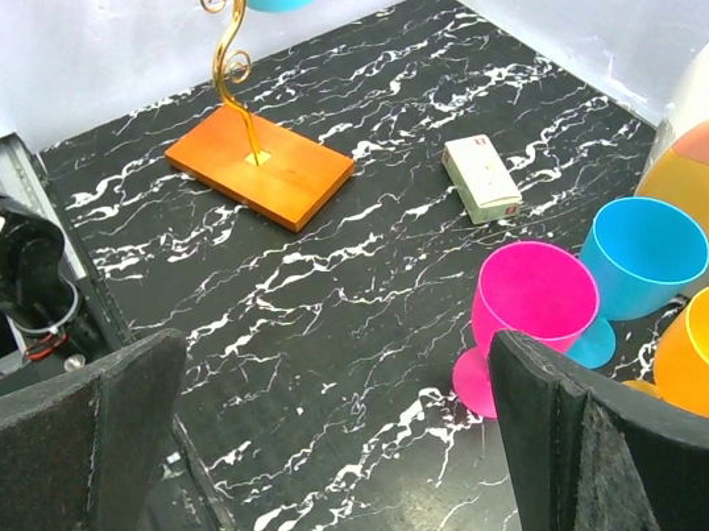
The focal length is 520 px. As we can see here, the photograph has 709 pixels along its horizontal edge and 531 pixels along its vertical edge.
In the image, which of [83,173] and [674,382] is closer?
[674,382]

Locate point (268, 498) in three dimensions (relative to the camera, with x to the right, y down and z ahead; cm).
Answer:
(-7.4, 20.0, 43.8)

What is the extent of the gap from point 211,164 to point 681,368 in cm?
53.7

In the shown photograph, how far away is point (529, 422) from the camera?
4.53 inches

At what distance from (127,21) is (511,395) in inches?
29.32

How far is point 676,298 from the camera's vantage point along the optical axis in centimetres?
54.0

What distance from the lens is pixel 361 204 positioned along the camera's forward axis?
0.628 m

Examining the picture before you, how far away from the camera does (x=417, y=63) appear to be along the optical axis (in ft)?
2.593

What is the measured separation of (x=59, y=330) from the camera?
52.4 cm

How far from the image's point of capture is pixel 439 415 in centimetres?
47.6

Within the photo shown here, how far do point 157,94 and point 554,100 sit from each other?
1.872ft

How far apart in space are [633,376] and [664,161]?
205 millimetres

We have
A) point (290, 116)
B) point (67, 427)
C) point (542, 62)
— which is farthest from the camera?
point (542, 62)

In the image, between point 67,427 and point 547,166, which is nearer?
point 67,427

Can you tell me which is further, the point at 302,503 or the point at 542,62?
the point at 542,62

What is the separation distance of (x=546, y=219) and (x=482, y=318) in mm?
290

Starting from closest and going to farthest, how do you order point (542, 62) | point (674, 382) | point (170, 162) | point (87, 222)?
point (674, 382) < point (87, 222) < point (170, 162) < point (542, 62)

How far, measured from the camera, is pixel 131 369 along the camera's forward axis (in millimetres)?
111

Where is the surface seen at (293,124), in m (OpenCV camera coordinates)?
(-0.084, -0.192, 0.716)

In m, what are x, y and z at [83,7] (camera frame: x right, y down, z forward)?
(-0.335, -0.319, 0.650)

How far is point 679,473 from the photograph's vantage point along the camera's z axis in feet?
0.209

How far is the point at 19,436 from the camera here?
2.88 inches

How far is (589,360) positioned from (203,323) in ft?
1.283
